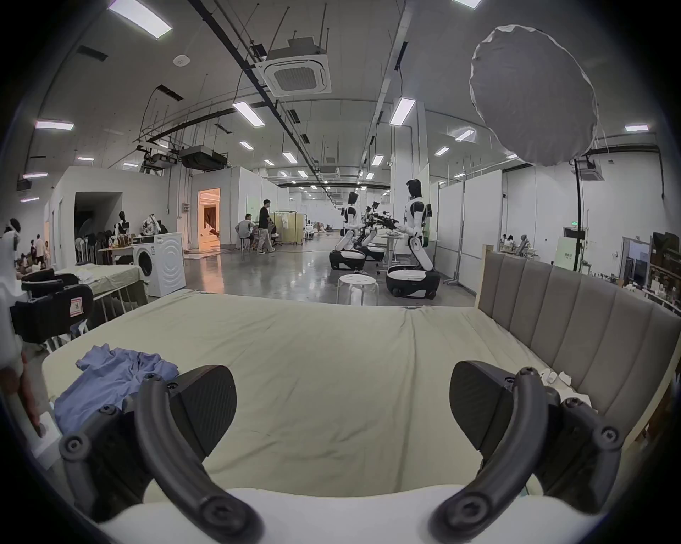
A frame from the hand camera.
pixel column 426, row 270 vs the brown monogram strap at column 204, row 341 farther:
Brown monogram strap not visible
